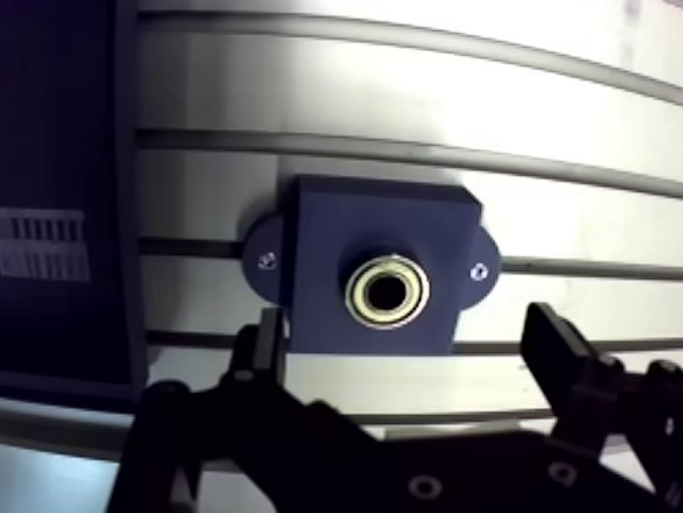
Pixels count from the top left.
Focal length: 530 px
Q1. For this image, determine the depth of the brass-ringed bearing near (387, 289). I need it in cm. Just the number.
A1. 21

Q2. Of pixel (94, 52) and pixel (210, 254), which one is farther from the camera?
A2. pixel (210, 254)

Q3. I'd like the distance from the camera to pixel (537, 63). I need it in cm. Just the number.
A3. 21

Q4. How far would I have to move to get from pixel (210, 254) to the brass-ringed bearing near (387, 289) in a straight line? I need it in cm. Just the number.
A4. 8

